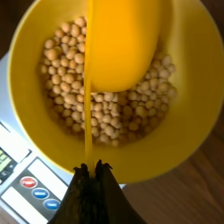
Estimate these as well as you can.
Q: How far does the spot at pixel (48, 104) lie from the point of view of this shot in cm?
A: 13.3 centimetres
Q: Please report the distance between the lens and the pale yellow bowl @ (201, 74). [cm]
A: 12.9 centimetres
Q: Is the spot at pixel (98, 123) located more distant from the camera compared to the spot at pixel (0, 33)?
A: nope
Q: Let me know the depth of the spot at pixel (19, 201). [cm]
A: 17.3 centimetres
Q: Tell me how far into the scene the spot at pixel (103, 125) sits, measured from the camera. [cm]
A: 14.6 centimetres
